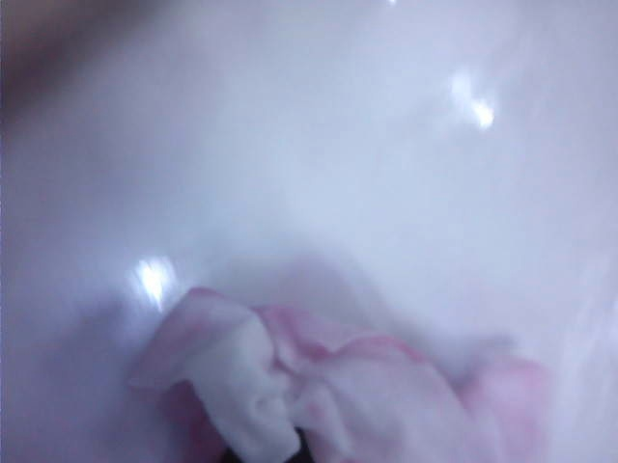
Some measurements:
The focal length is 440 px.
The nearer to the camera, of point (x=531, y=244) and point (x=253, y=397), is point (x=253, y=397).
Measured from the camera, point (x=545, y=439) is 13.0 cm away.
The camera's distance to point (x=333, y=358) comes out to 11.5 cm.
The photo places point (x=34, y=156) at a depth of 11.6 cm.
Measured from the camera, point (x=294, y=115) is 13.1 cm away.
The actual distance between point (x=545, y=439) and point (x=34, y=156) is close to 16.5 cm.
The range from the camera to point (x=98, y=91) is 12.2 cm.
